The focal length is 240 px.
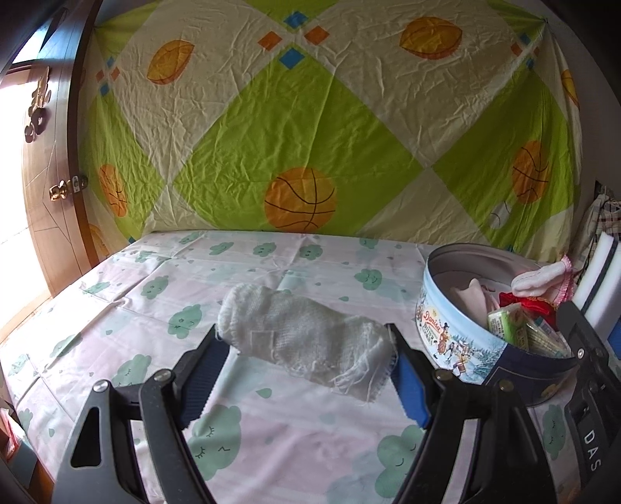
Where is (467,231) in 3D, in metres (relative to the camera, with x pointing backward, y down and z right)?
(-0.442, -0.077, 0.370)

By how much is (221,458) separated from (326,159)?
0.46 meters

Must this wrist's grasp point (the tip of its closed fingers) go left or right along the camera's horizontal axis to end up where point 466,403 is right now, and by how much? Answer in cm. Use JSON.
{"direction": "right", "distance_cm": 5.3}

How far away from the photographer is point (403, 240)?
49.2cm

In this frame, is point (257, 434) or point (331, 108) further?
point (331, 108)

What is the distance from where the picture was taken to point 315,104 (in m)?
0.36

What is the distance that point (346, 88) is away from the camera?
33.6cm

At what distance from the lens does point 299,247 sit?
470 mm

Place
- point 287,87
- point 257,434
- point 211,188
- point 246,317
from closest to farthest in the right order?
1. point 246,317
2. point 257,434
3. point 287,87
4. point 211,188

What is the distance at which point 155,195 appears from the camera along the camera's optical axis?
1.640 feet

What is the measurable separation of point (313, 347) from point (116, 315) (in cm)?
33.5

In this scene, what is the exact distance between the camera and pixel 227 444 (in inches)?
5.44

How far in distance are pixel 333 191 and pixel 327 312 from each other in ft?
1.26

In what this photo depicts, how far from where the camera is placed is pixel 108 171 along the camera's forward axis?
0.48 m

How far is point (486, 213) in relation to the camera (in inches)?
16.09

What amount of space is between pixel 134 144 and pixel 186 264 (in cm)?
37.4

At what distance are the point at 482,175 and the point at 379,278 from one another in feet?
1.12

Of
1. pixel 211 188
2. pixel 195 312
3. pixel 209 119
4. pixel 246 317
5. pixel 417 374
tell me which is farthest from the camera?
pixel 211 188

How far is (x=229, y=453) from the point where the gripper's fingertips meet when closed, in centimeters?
12.1

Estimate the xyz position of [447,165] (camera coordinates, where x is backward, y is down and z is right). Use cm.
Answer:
(-38.0, -19.9, 28.8)

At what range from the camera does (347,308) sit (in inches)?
11.73

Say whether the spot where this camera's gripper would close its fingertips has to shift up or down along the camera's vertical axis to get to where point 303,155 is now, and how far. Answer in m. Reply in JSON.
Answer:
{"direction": "up", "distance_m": 0.240}

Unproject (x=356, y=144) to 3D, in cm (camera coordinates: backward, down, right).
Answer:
(-38.5, -22.1, 9.7)

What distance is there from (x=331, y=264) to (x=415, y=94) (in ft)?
1.19

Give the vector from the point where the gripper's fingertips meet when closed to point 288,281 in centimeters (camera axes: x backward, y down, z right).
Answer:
(-22.5, -1.0, -2.2)

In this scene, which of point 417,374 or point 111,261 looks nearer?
point 417,374

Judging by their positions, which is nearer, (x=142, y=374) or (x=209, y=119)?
(x=142, y=374)
